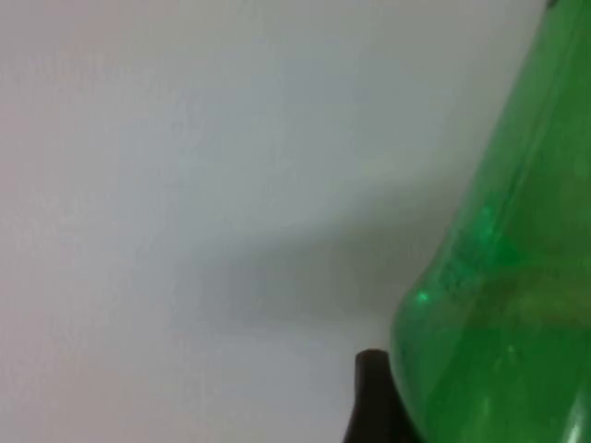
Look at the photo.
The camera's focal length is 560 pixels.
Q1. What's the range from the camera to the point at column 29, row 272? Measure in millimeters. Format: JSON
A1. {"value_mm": 130}

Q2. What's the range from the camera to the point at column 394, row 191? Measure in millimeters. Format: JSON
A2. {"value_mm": 118}

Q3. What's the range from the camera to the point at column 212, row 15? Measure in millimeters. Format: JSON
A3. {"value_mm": 108}

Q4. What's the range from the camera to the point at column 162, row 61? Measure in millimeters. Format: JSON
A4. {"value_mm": 112}

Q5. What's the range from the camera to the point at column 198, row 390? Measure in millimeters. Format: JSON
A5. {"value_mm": 140}

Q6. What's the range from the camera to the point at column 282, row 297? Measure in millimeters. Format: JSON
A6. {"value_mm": 130}

